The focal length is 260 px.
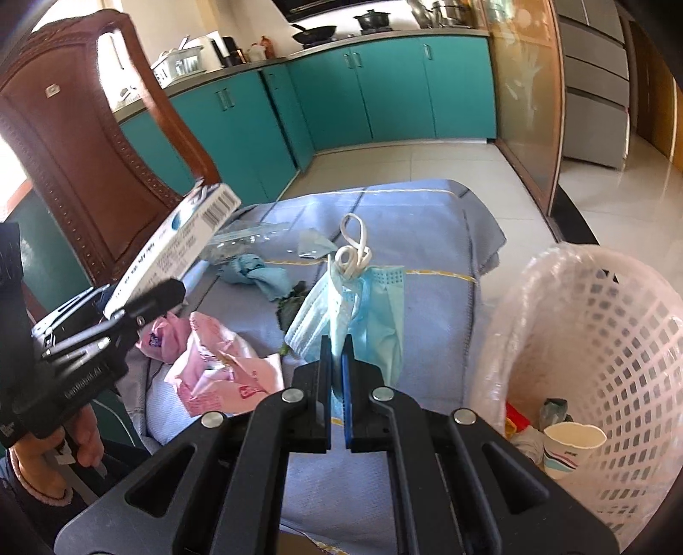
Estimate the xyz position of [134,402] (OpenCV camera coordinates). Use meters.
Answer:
(-0.237, 0.146, 0.210)

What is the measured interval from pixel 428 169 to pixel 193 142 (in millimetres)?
1188

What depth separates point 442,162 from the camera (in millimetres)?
1276

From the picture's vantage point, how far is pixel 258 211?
0.444 m

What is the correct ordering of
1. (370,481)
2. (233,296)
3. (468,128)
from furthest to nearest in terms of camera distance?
(468,128) > (233,296) > (370,481)

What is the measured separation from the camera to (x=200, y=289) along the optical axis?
336 millimetres

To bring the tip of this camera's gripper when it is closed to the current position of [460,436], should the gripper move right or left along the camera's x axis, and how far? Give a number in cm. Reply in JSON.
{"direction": "right", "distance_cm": 3.3}

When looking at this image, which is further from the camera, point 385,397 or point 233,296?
point 233,296

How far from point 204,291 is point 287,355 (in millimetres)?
182

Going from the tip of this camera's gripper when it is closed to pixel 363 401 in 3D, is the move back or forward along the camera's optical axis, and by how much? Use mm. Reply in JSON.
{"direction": "back", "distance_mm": 50}

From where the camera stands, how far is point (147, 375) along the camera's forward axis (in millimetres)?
248

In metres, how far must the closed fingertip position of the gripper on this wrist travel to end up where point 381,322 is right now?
0.025

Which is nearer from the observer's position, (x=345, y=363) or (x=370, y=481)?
(x=345, y=363)

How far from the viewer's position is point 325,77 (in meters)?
1.281

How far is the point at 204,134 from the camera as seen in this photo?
0.785 meters

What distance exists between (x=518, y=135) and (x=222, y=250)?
1.426m

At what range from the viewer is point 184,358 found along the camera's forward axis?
19.3 cm

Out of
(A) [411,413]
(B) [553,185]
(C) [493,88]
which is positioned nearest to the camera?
(A) [411,413]

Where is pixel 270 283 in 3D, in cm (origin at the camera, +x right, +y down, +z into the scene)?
(-7.1, 0.6, 26.8)

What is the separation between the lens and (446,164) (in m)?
1.252

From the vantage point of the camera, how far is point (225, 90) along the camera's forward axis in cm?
83.2

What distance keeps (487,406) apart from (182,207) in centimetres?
24.1

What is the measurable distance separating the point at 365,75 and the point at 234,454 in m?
1.725

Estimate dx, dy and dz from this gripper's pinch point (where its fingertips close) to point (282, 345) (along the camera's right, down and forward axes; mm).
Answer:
(-52, 26, 103)

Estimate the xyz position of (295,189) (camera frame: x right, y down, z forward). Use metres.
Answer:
(-0.241, -0.496, 1.420)

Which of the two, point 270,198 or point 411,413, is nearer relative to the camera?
point 411,413

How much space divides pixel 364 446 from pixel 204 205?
17.5 cm
